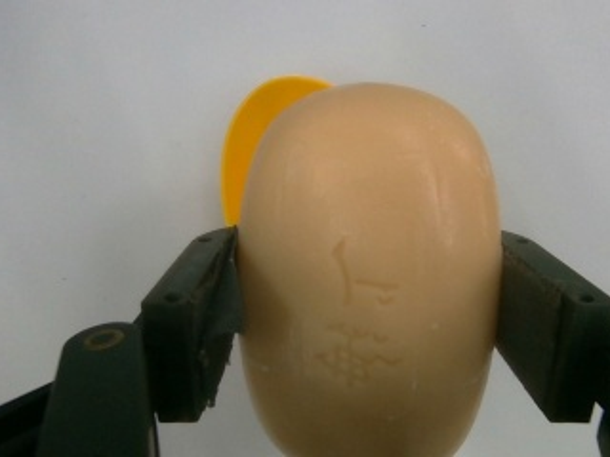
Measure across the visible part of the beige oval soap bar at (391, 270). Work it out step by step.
Physical size ≈ 5.2 cm
Edge pixels: (241, 270), (500, 270)
Size in the image = 500 - 241 = 259 px
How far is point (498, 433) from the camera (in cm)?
19.9
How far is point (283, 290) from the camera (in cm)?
7.8
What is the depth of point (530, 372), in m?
0.076
